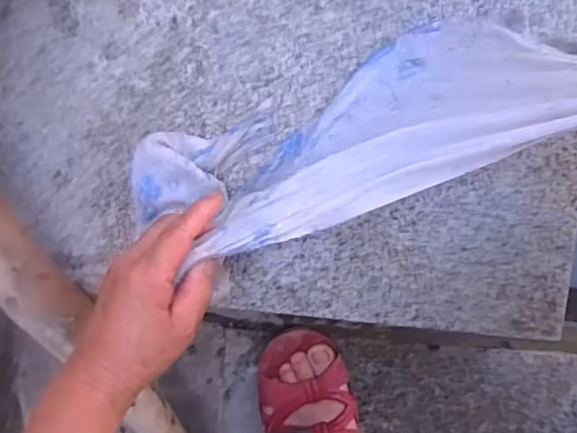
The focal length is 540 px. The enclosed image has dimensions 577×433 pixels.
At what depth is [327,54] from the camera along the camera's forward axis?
452 mm

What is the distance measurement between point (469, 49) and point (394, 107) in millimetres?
72

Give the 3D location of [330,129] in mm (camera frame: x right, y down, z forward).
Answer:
(36, -73, 455)

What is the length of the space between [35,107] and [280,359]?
33.1 cm

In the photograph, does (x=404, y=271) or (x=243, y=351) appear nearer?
(x=404, y=271)

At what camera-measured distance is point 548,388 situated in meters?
0.559

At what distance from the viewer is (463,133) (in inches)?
15.41

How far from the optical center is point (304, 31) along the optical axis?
0.451 meters

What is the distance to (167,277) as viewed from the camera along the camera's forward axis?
356mm

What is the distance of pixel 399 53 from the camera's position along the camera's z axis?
442mm

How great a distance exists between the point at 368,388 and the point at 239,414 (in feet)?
0.466

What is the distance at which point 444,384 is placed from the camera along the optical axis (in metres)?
0.567

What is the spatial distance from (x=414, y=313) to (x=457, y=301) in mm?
39

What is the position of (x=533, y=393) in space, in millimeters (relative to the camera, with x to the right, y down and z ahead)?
(251, 180, 562)

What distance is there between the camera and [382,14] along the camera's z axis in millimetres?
441

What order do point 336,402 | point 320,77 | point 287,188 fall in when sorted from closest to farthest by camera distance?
point 287,188, point 320,77, point 336,402

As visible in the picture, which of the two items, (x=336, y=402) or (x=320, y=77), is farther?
(x=336, y=402)

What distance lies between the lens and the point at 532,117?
1.215 ft

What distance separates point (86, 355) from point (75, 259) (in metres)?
0.171

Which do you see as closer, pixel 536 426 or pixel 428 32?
pixel 428 32

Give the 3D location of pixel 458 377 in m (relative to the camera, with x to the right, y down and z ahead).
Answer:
(0.175, 0.165, 0.564)

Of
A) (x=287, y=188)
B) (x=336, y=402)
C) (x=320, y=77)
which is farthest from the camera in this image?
(x=336, y=402)

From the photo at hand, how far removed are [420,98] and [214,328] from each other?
31.0 centimetres
